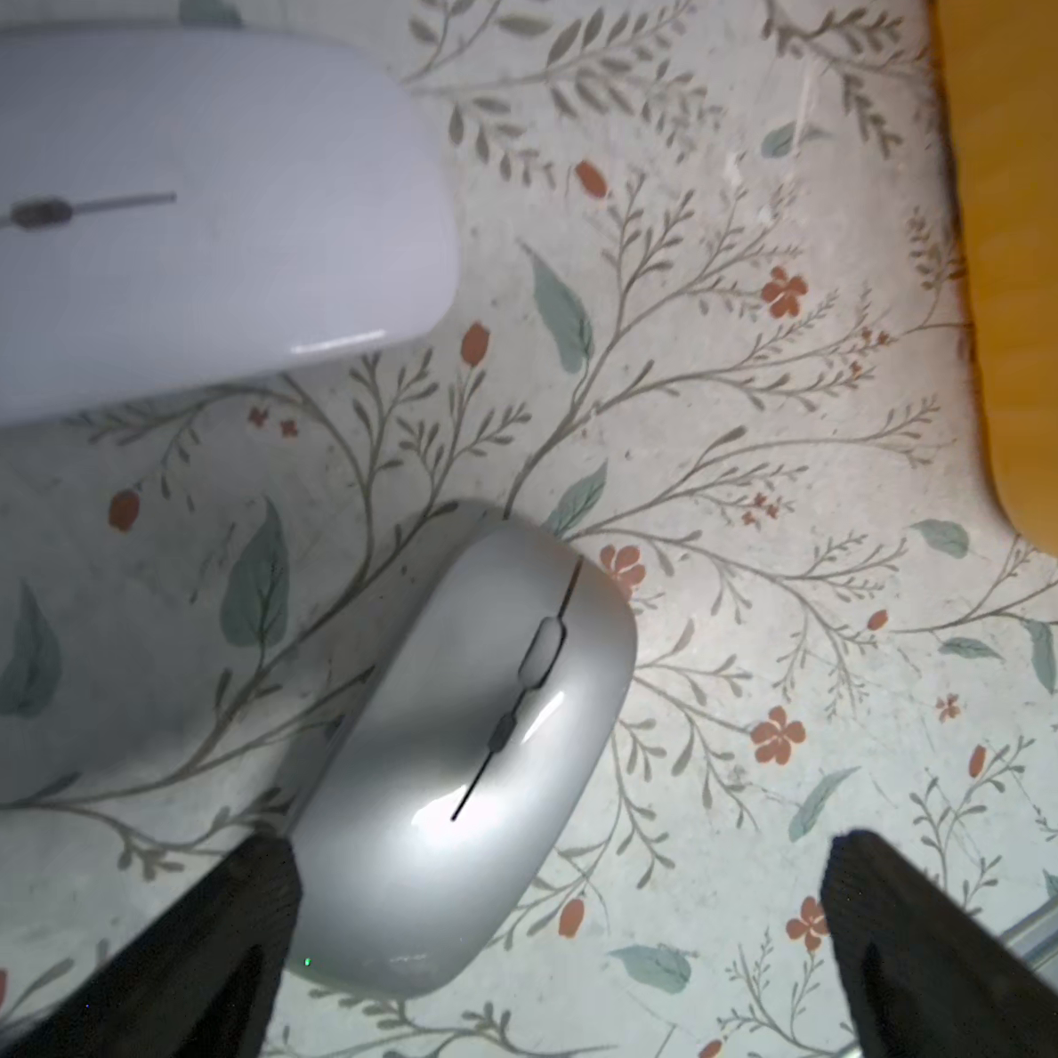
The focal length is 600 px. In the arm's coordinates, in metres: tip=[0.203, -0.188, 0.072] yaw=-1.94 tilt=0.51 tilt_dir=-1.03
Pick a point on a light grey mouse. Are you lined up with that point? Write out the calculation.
Light grey mouse: pixel (425, 826)
Going straight down, the gripper lands at: (498, 754)
Offset right in the picture ~ -0.016 m
Offset up in the picture ~ -0.014 m
Picture right, in the arm's axes = (cos(yaw), sin(yaw)) = (cos(-1.94), sin(-1.94)) = (-0.361, -0.933)
Picture up, in the arm's axes = (-sin(yaw), cos(yaw)) = (0.933, -0.361)
Move = offset right * picture right + offset up * picture up = -0.016 * (-0.361, -0.933) + (-0.014) * (0.933, -0.361) = (-0.007, 0.020) m
New position = tip + move = (0.203, -0.188) + (-0.007, 0.020) = (0.196, -0.168) m
Length of the move = sqrt((-0.007)**2 + 0.020**2) = 0.021 m
Lined up (within 0.02 m)? 0.021 >= 0.02, so no
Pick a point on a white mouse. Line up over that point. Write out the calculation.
White mouse: pixel (82, 218)
Going straight down, the gripper lands at: (498, 754)
Offset right in the picture ~ -0.070 m
Offset up in the picture ~ 0.096 m
Picture right, in the arm's axes = (cos(yaw), sin(yaw)) = (cos(-1.94), sin(-1.94)) = (-0.361, -0.933)
Picture up, in the arm's axes = (-sin(yaw), cos(yaw)) = (0.933, -0.361)
Move = offset right * picture right + offset up * picture up = -0.070 * (-0.361, -0.933) + 0.096 * (0.933, -0.361) = (0.115, 0.031) m
New position = tip + move = (0.203, -0.188) + (0.115, 0.031) = (0.318, -0.157) m
Length of the move = sqrt(0.115**2 + 0.031**2) = 0.119 m
Lined up to begin with (within 0.02 m)? 0.119 >= 0.02, so no
